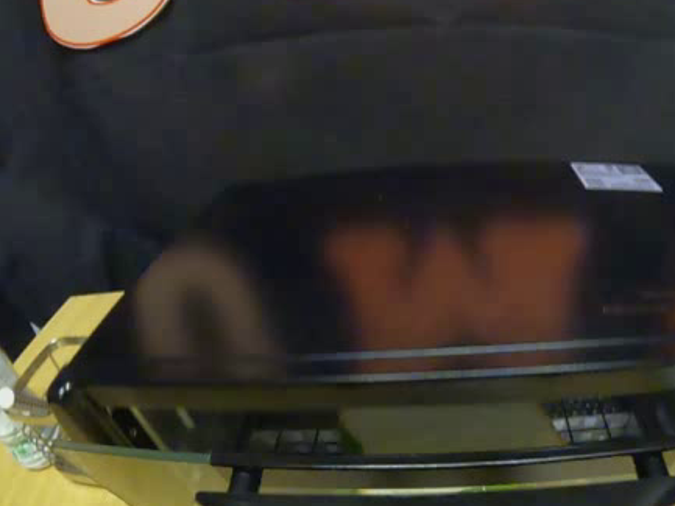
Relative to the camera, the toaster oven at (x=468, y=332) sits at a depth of 0.152 m.
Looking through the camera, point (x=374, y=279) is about 0.190 m away.
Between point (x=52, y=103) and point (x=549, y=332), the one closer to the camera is point (x=549, y=332).
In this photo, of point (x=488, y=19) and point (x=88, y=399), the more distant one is point (x=488, y=19).
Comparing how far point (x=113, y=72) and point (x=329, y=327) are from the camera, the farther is point (x=113, y=72).
